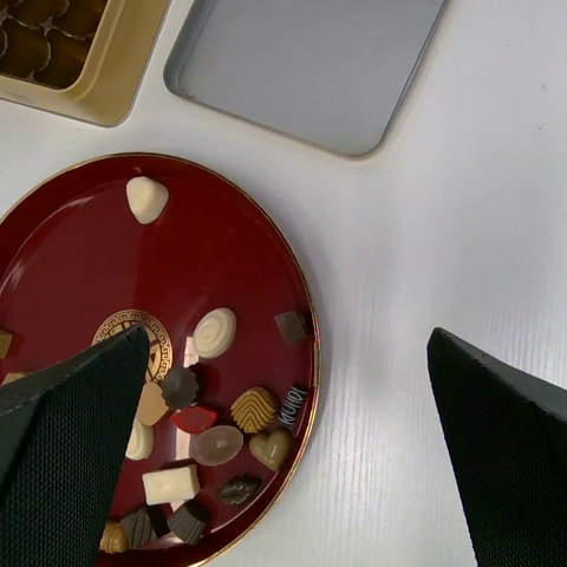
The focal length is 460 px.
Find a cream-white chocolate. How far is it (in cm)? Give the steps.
Pixel: (170, 484)
Edge pixels: (144, 490), (199, 480)
Size in pixels = √((199 − 144)² + (490 − 480)²) = 56 px
Physical size ≈ 3.9 cm
Distance from the camera = focal length × physical size ÷ size in pixels = 460 × 3.9 ÷ 56 = 32.0 cm
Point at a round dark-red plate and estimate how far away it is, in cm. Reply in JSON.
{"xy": [69, 271], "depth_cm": 37.2}
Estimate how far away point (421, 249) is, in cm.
31.1
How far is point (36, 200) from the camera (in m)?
0.364
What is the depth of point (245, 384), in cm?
32.4
